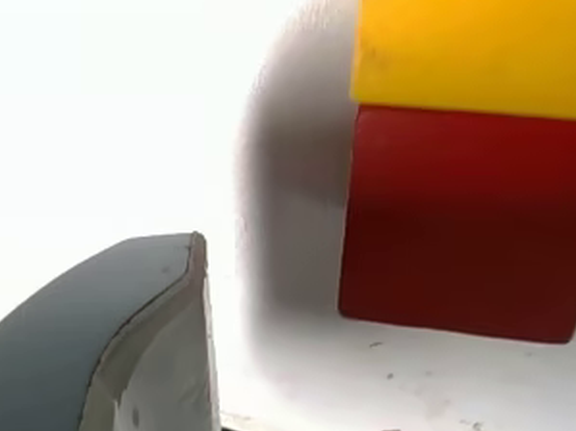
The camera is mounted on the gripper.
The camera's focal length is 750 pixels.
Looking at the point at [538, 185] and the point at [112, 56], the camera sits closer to the point at [538, 185].
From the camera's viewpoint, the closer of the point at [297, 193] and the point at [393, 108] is the point at [393, 108].
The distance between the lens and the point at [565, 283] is 126 millimeters.
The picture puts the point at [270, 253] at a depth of 180 millimeters.
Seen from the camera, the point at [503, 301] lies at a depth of 129 millimeters.
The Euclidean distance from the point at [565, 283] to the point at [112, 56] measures 100 millimeters.
